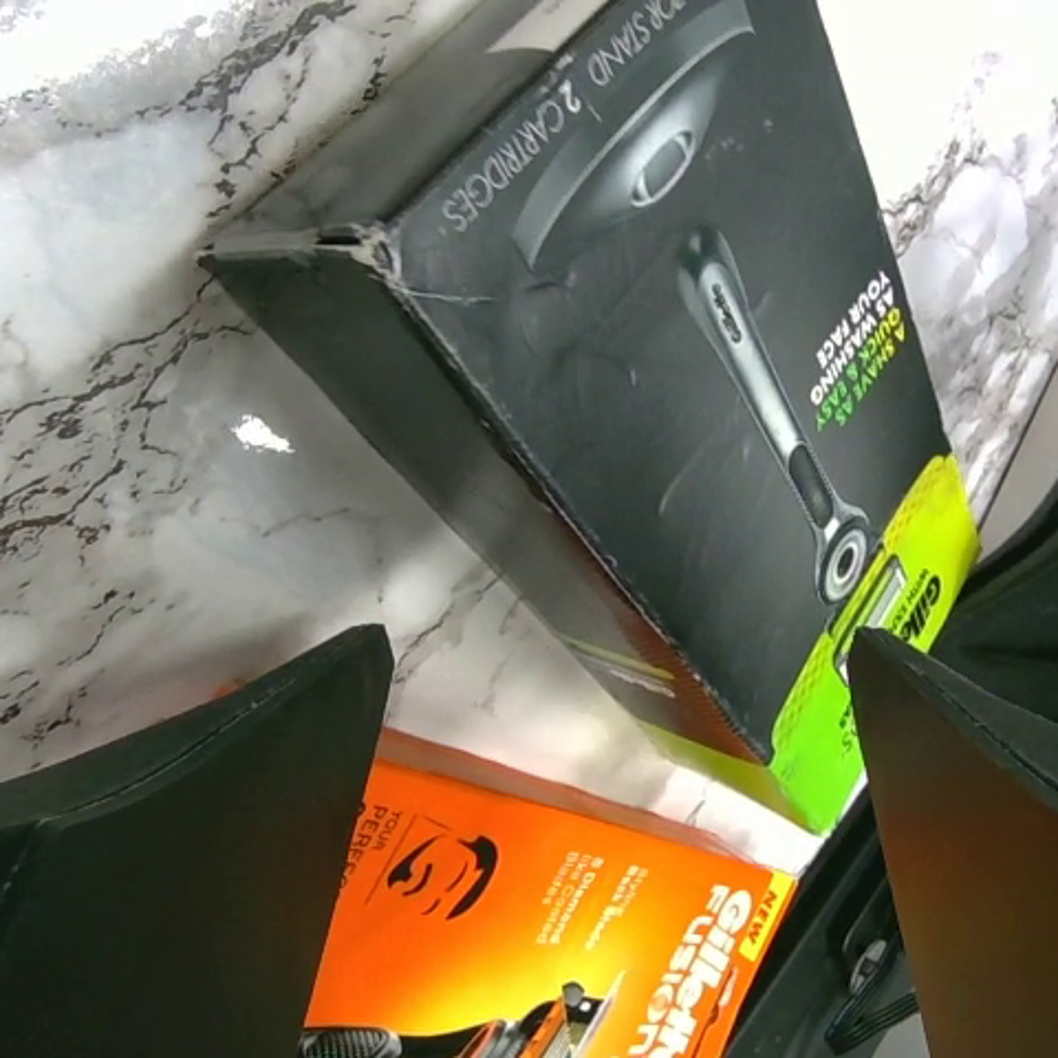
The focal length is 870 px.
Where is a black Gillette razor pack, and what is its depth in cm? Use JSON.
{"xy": [583, 274], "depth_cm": 12.5}
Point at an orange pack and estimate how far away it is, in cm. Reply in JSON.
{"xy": [523, 915], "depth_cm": 18.9}
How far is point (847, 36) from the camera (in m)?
0.241
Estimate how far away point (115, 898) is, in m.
0.075
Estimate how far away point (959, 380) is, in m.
0.336
